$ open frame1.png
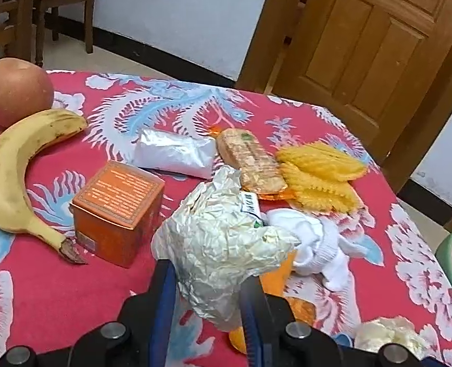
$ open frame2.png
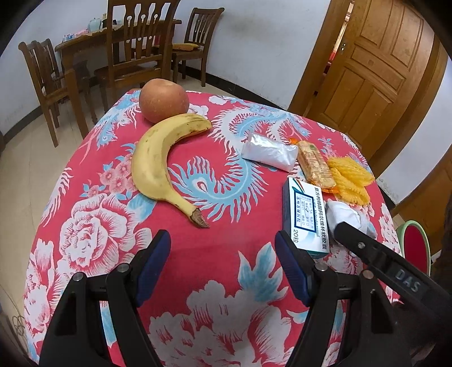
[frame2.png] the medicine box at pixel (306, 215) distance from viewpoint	16.7 cm
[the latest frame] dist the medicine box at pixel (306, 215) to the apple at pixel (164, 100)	22.3 cm
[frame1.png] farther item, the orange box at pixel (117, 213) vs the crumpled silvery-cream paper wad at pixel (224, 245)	The orange box
